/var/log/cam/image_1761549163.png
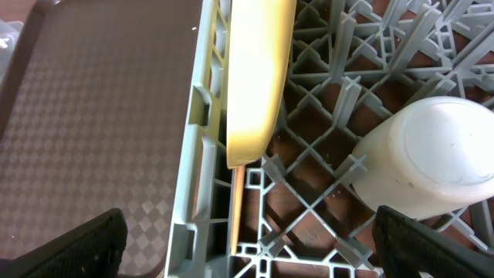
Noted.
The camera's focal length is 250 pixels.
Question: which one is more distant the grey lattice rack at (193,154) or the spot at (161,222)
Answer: spot at (161,222)

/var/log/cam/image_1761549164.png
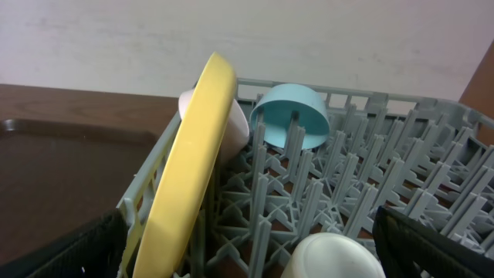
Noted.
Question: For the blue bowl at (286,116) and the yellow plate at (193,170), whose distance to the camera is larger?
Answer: blue bowl

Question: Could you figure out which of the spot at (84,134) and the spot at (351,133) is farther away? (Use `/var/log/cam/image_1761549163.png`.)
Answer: spot at (84,134)

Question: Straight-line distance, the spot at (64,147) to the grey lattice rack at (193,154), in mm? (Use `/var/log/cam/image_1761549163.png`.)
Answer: 244

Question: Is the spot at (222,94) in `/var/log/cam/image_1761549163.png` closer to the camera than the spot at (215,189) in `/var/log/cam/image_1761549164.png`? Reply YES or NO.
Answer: YES.

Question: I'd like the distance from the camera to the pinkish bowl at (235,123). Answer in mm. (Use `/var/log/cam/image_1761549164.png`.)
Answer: 331

